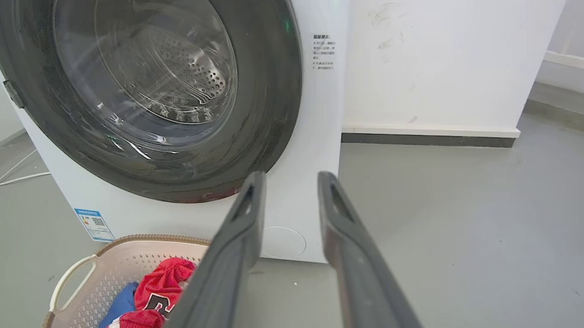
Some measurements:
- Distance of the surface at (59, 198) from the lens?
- 0.933 meters.
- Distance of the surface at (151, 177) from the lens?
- 0.529 meters.
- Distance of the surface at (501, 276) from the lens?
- 0.665 meters.
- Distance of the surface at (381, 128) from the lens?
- 1.106 meters.
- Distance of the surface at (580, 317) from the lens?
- 0.577 meters.
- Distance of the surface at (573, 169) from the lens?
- 0.975 meters.
